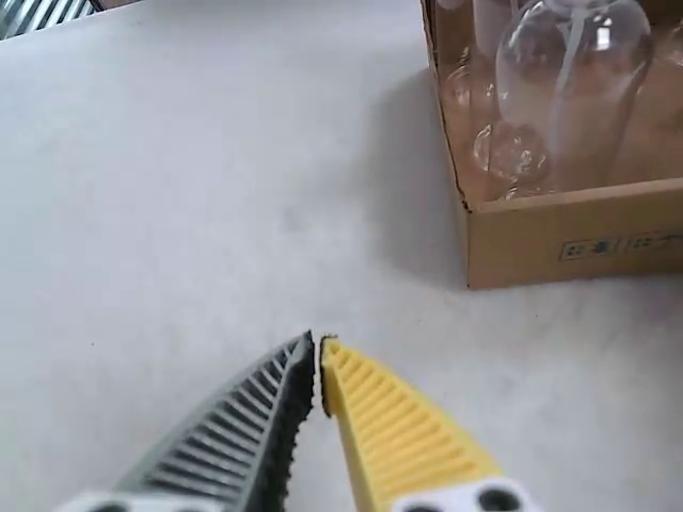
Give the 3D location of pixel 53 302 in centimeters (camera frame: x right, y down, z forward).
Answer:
(-15.5, 2.5, 25.8)

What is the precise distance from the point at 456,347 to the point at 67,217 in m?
0.24

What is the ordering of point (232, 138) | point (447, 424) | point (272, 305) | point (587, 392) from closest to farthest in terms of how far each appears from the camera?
point (447, 424), point (587, 392), point (272, 305), point (232, 138)

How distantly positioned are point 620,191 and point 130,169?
272mm

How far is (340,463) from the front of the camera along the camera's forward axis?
177mm

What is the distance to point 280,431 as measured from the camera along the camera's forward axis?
0.10 meters

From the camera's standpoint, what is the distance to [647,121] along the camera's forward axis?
0.760 ft

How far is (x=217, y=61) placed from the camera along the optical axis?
13.96 inches

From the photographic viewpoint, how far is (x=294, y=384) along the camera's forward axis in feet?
0.38

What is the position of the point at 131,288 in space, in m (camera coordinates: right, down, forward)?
(-0.110, 0.017, 0.251)

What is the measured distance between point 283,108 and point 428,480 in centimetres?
26.3

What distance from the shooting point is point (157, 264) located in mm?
256

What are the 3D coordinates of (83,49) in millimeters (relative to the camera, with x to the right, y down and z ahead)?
(-217, -172, 403)

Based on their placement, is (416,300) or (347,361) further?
(416,300)

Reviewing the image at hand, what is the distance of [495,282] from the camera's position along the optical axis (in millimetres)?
199

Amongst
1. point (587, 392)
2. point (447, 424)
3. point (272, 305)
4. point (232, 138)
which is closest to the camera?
point (447, 424)

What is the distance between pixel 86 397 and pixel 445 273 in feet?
0.57

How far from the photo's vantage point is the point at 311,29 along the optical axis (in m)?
0.35

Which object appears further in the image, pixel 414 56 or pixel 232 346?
pixel 414 56

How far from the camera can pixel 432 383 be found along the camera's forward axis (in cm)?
18.7

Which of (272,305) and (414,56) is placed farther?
(414,56)

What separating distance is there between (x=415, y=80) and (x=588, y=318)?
0.17 m

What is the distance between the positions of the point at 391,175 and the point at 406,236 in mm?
41
